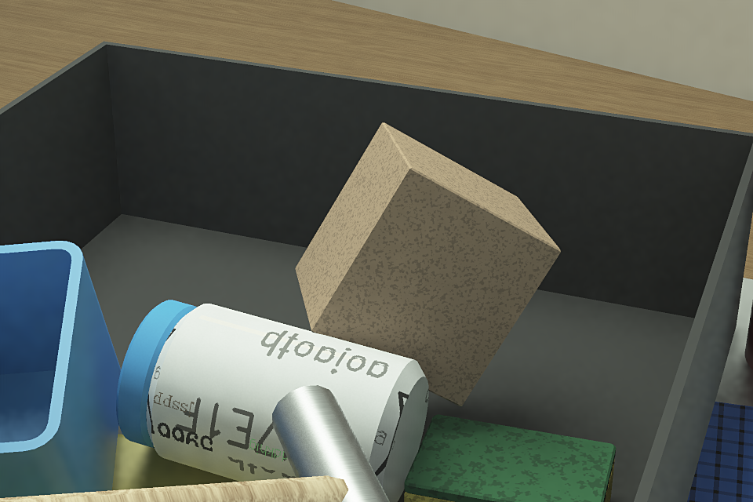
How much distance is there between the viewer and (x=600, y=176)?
2.655ft

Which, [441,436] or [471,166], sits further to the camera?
[471,166]

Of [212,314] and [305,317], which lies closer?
[212,314]

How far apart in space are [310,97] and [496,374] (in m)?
0.203

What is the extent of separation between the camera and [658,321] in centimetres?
82.6

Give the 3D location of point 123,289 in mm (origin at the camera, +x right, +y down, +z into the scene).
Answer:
(-150, 23, 854)

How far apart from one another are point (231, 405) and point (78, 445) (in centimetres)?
6.7

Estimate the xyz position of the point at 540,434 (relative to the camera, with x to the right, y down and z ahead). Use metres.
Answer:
(0.077, 0.086, 0.675)

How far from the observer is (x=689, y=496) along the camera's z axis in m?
0.689

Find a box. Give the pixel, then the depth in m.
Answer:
[423,263], 0.643 m

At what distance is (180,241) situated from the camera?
90.7cm

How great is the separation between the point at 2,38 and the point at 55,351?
2.933 metres

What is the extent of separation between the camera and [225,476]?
644 millimetres

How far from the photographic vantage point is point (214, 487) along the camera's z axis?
49.7 centimetres

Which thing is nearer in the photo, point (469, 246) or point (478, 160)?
point (469, 246)

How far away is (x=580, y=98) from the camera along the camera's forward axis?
316.0 centimetres

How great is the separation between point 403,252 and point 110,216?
34.1cm

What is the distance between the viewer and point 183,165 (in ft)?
2.971
